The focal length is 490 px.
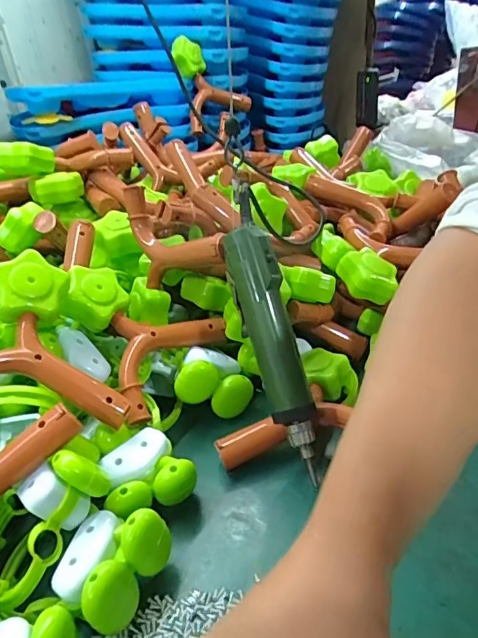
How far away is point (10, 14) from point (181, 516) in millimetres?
903

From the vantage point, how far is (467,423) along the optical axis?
0.750ft

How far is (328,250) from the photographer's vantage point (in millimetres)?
616

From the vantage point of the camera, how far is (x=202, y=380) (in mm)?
518

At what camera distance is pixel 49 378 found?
0.425 metres

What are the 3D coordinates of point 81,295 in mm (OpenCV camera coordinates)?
(-155, -23, 486)

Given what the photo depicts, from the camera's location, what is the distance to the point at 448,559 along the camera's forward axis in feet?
1.264

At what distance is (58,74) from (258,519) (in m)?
0.913

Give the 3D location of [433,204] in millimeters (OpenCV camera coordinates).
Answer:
(243, -143, 616)

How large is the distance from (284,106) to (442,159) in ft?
1.075

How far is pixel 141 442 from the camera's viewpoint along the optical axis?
17.57 inches

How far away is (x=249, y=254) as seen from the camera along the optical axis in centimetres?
47.0

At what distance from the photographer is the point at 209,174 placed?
30.53 inches

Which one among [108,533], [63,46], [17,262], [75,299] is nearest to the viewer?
[108,533]

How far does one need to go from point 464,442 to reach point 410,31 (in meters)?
1.297

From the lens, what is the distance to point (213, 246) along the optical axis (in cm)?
49.8

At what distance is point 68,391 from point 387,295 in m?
0.352

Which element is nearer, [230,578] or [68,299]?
[230,578]

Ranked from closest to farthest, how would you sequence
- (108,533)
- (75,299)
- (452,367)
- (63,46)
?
(452,367) → (108,533) → (75,299) → (63,46)

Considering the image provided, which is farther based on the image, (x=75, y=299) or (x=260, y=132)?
(x=260, y=132)

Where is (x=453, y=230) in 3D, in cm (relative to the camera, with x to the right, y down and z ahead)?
(12.0, -4.9, 27.6)

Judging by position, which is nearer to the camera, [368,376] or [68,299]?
[368,376]

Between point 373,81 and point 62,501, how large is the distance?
3.364 feet
